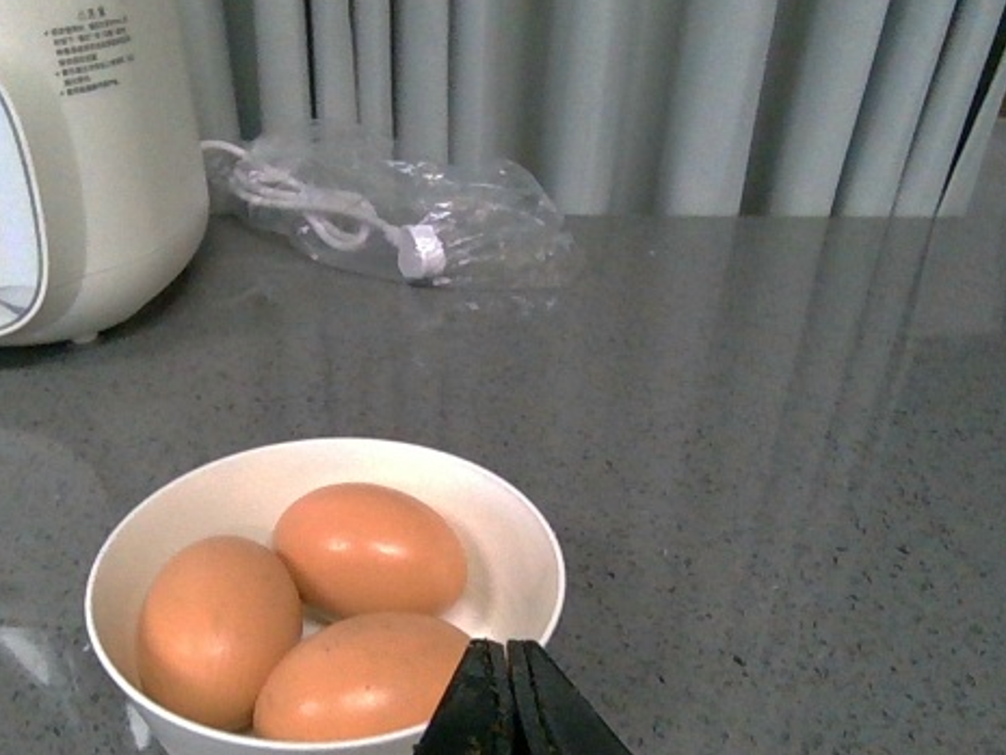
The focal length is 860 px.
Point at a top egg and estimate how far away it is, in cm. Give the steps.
Location: (364, 548)
Opposite edges: (275, 549), (464, 549)
Size in the image = 464 - 275 = 189 px
Real size ≈ 5.3 cm
Distance = focal length * real size / size in the image = 860 * 5.3 / 189 = 24.1 cm
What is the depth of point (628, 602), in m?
0.273
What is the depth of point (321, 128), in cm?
56.3
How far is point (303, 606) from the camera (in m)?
0.241
